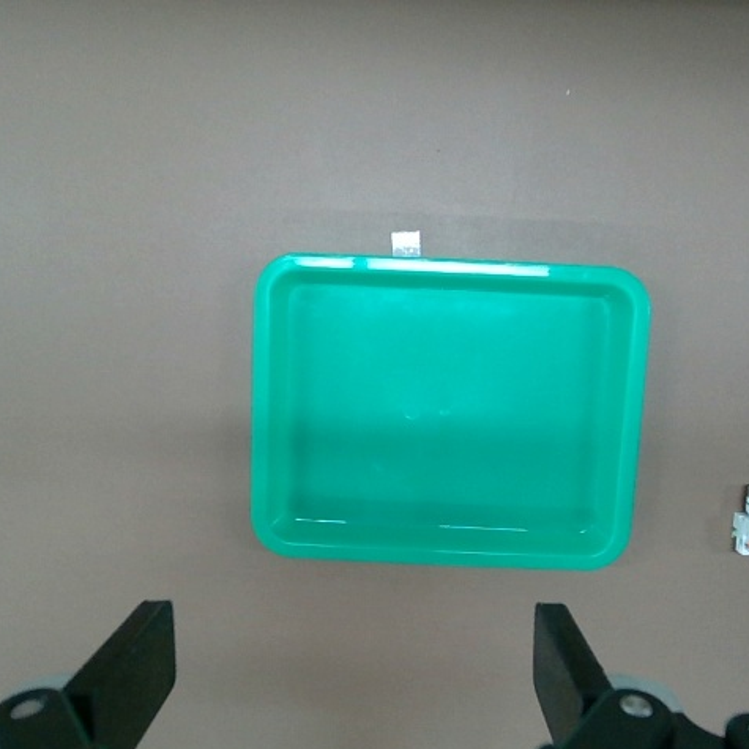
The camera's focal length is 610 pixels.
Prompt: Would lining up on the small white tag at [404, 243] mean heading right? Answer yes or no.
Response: yes

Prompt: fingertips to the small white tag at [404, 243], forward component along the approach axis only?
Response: 382 millimeters

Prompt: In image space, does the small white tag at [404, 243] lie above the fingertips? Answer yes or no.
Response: yes

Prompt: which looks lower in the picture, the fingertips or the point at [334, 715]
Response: the point at [334, 715]

